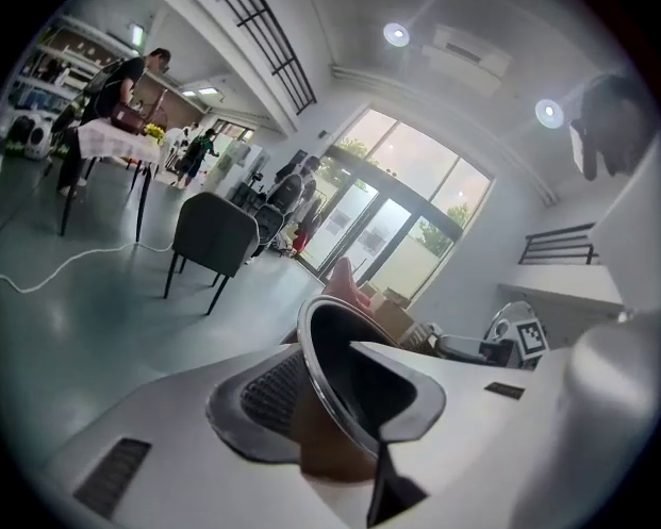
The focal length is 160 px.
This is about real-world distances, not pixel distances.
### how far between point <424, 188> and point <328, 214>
212 cm

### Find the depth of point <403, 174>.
303 cm

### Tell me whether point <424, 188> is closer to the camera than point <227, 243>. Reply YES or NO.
NO

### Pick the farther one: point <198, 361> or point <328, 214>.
Point <328, 214>

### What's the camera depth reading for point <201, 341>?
75 cm

